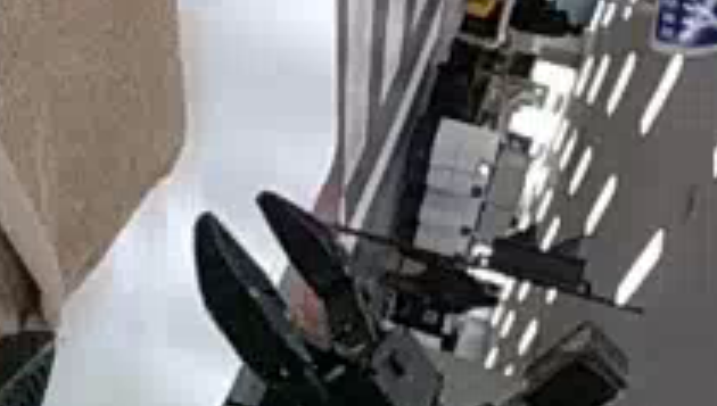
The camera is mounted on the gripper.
* **distance from camera to point [124, 59] (m):** 0.3
* **point [442, 87] → point [158, 18] length (m):** 8.7
* **closer: point [394, 179] or point [169, 329]:** point [169, 329]
* **nearest pick (point [565, 83], point [158, 18]):** point [158, 18]
